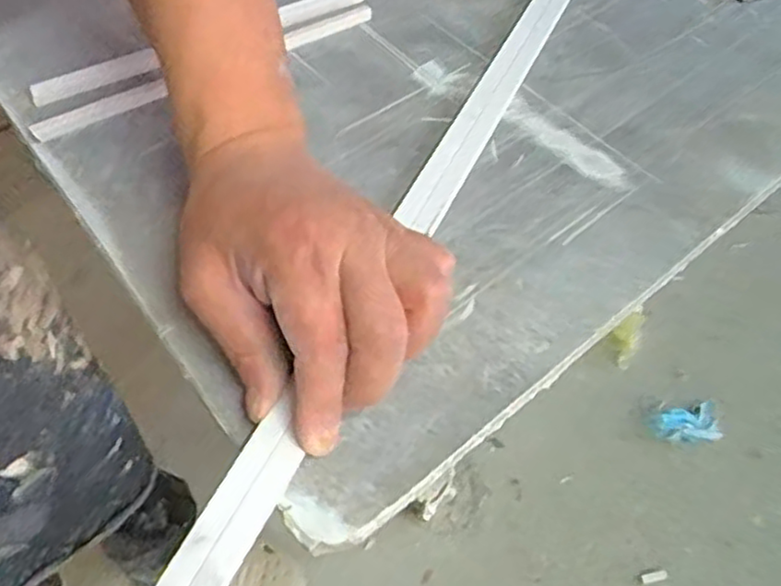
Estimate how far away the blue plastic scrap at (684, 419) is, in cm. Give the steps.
Edges: (648, 428), (716, 418)
Physical size ≈ 10.8 cm
Size in pixels = √((716 - 648)² + (428 - 418)²) = 69 px
Focal length ≈ 700 px
Distance from the camera = focal length · physical size / size in pixels = 700 · 10.8 / 69 = 109.6 cm
